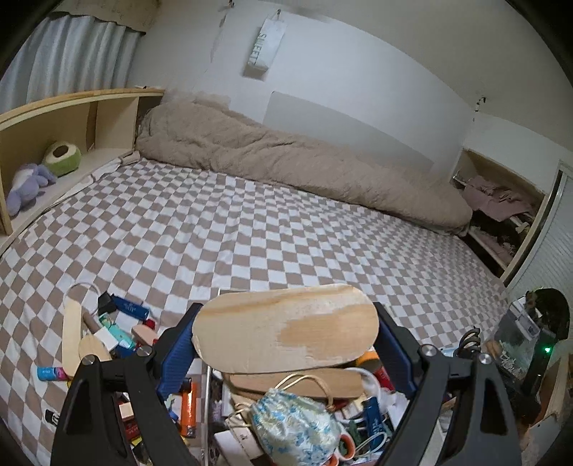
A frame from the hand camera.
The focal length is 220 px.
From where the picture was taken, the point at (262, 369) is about 8cm away.
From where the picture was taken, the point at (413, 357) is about 6cm away.
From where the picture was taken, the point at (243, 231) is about 58cm away.
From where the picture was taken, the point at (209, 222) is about 57cm away.
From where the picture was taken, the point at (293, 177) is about 92cm away.
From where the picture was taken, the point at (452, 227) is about 105cm away.
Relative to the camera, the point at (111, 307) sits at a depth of 27cm.
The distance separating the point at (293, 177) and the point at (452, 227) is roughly 101cm.
